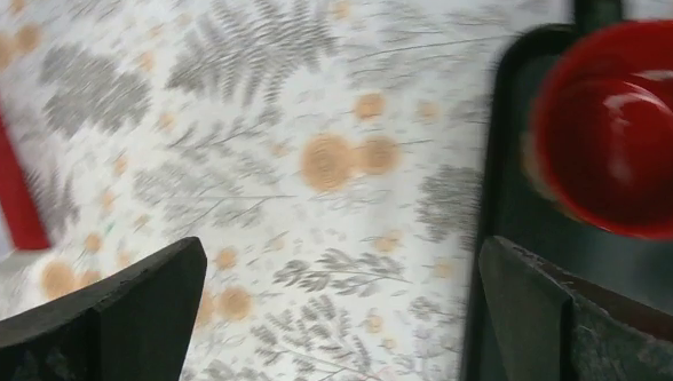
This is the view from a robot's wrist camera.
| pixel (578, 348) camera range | 8.7cm. |
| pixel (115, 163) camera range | 45.4cm. |
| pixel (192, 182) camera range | 43.0cm. |
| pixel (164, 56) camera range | 43.9cm. |
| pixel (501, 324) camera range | 13.0cm. |
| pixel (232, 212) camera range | 41.9cm. |
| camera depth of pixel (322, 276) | 39.5cm. |
